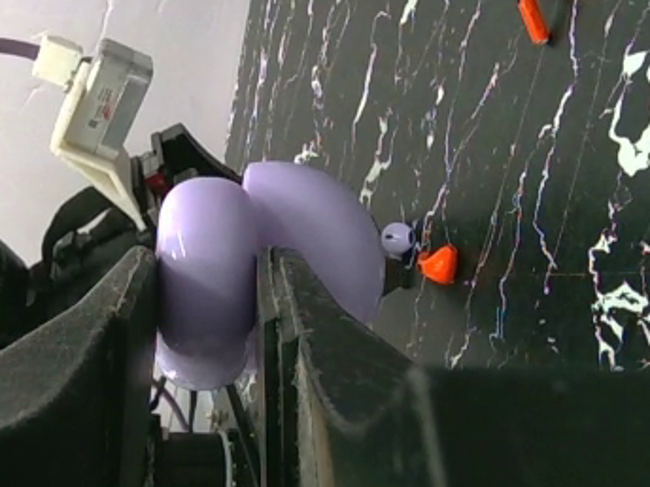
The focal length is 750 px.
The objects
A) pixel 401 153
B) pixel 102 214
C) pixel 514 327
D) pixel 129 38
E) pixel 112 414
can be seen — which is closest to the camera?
pixel 112 414

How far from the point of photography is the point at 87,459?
7.5 cm

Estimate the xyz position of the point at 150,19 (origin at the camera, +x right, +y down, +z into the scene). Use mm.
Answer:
(-181, -231, 739)

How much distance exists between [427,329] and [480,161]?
0.083 m

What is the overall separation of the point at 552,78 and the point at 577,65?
1.3 cm

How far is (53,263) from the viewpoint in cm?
33.3

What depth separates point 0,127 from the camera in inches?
28.98

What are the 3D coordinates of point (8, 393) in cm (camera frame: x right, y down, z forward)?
(-3.1, 1.5, 7.2)

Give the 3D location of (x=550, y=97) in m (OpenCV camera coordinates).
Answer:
(0.083, -0.055, 0.280)

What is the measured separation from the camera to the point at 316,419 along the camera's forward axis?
6.7 centimetres

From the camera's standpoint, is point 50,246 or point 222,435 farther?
point 222,435

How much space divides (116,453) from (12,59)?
71.6cm

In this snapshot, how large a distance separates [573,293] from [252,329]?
153 millimetres

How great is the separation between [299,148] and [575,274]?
1.041 ft

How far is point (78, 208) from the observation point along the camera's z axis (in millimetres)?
331

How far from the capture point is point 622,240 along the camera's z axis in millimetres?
243

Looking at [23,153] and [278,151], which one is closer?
[278,151]

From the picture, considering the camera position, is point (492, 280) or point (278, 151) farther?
point (278, 151)

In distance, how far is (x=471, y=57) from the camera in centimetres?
33.3

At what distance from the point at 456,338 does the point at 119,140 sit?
6.49 inches

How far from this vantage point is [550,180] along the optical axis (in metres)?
0.278

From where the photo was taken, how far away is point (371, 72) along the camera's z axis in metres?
0.435

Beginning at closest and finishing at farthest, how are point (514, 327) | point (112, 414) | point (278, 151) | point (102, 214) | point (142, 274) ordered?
1. point (112, 414)
2. point (142, 274)
3. point (514, 327)
4. point (102, 214)
5. point (278, 151)
